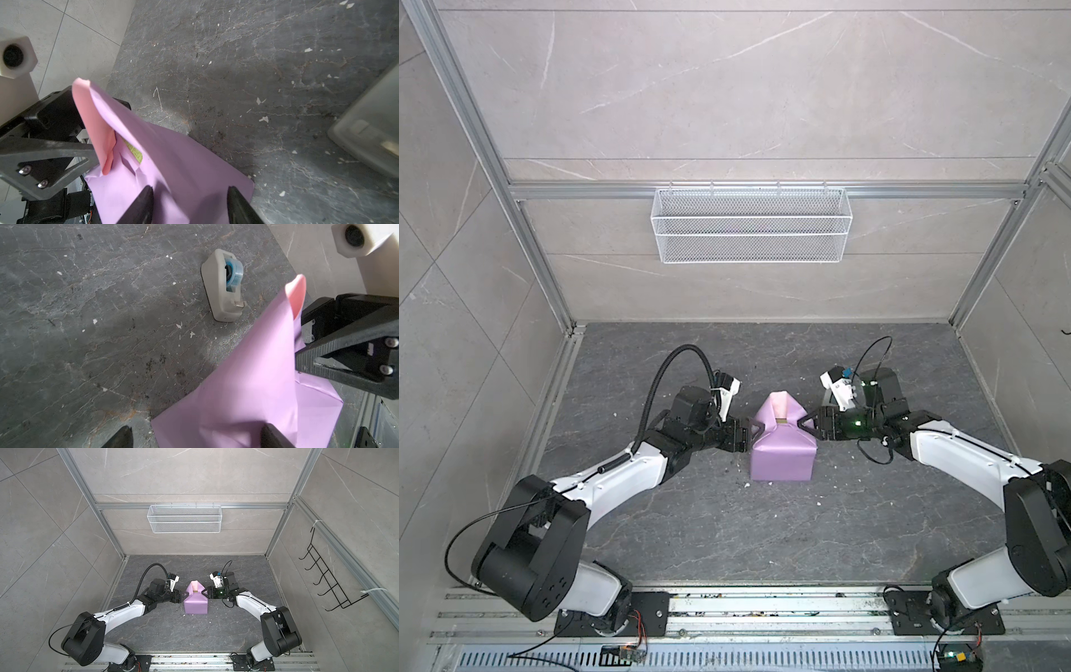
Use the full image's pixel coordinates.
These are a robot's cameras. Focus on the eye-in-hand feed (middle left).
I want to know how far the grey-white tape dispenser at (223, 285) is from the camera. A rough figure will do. Depth: 11 in.
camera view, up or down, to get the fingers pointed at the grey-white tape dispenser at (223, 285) Shift up, then it points at the grey-white tape dispenser at (223, 285).
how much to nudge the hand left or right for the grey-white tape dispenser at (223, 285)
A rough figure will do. Should be 2 in right.
